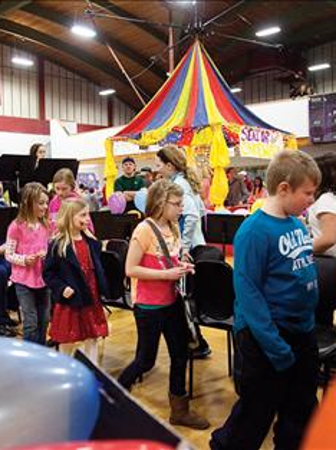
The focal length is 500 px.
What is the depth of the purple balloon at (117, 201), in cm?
610.5
